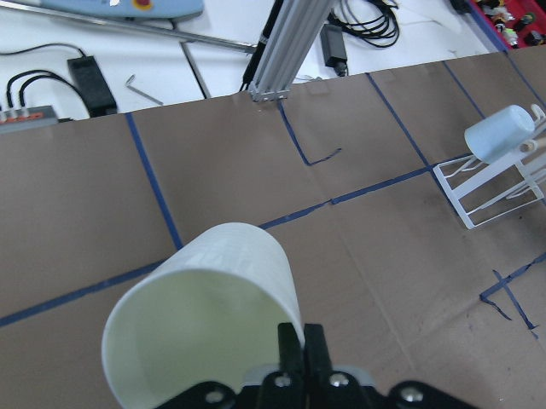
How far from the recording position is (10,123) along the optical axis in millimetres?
551

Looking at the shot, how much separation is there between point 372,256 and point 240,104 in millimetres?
331

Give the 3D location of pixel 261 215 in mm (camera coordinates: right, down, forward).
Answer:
(-20, 13, 589)

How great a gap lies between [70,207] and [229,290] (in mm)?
379

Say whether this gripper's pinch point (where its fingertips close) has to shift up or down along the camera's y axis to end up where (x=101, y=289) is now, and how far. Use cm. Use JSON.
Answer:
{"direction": "down", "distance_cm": 4.3}

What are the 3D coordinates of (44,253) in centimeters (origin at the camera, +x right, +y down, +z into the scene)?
(-27.5, 5.7, 47.2)

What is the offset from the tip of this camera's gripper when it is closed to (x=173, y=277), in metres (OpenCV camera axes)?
(-0.063, -0.022, 0.038)

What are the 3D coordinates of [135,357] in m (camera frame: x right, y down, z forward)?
(-0.057, 0.062, 0.163)

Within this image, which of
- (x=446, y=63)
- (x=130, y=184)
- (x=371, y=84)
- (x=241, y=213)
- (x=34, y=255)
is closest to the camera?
(x=34, y=255)

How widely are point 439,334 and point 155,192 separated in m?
0.470

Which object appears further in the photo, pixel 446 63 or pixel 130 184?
pixel 446 63

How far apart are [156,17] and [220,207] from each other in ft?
1.418

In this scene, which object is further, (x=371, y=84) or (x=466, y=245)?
(x=371, y=84)

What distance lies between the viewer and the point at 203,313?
203mm

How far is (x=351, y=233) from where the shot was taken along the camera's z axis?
626mm

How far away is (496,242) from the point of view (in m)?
0.721

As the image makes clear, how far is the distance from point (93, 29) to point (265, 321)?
73.1 centimetres

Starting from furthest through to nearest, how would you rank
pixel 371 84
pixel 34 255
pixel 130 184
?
pixel 371 84, pixel 130 184, pixel 34 255

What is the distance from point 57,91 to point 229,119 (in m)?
0.284

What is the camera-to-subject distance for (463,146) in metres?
0.810

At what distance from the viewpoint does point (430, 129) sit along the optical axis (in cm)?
80.0

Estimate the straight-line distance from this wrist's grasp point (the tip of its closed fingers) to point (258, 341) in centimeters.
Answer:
4.2

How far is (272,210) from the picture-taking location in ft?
1.964

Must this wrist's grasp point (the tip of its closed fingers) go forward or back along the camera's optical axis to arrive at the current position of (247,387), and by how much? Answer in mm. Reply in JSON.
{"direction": "back", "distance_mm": 43}

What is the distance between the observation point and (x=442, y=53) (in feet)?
3.524

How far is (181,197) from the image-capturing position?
0.560m

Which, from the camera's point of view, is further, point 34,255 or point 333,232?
point 333,232
